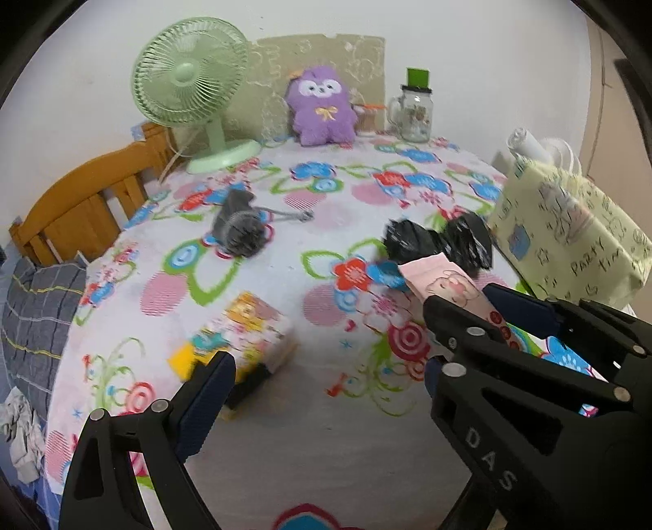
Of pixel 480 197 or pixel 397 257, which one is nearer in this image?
pixel 397 257

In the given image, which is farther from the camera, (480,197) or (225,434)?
(480,197)

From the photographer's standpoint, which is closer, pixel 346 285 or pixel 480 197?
pixel 346 285

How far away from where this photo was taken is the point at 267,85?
455 mm

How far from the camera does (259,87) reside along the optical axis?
0.454m

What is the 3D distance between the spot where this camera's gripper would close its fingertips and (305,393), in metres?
0.034

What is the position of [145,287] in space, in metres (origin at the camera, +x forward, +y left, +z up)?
(0.207, 0.188, -0.003)

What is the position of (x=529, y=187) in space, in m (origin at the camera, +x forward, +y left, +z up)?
(0.153, -0.175, 0.085)

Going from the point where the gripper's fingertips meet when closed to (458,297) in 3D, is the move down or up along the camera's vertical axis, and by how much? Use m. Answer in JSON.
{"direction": "up", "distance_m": 0.027}

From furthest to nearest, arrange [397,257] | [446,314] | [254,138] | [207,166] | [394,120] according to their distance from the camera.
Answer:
[254,138], [394,120], [207,166], [397,257], [446,314]

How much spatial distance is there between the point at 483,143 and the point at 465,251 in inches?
30.27

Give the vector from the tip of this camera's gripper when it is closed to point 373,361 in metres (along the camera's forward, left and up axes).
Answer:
(0.022, -0.029, -0.014)

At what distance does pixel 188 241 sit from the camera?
255 mm

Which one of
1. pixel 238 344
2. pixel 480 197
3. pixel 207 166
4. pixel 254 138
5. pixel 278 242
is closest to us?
pixel 238 344

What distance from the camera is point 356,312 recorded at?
0.587ft

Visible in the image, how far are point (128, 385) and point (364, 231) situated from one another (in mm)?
256

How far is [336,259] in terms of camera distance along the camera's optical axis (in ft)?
0.721

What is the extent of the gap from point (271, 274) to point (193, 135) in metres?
0.561

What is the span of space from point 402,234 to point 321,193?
167mm

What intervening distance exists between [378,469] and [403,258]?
0.142m

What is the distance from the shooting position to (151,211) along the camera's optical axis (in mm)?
330

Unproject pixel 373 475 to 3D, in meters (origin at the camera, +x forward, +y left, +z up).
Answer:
(0.104, -0.024, -0.102)

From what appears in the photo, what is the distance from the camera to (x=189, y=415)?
0.066m

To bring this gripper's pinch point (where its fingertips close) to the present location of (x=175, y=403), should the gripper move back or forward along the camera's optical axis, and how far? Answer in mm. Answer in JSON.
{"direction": "back", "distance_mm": 62}

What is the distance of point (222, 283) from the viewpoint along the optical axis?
0.677 feet

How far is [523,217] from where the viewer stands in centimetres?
17.2

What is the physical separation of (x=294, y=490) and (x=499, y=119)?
101.4cm
